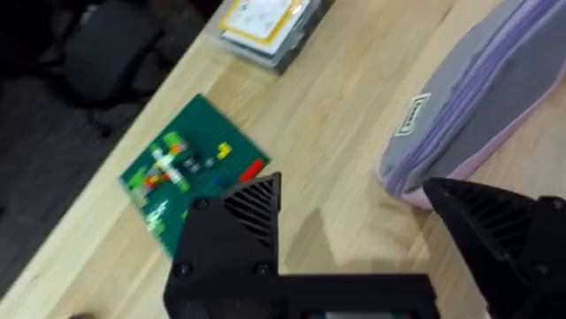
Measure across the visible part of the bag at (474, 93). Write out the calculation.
Physical size ≈ 8.7 cm
Edge pixels: (440, 62), (513, 129)
Size in the image = √((513 - 440)² + (129 - 62)²) = 99 px
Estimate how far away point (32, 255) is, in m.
1.62
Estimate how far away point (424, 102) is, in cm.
26.5
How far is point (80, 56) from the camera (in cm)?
136.2
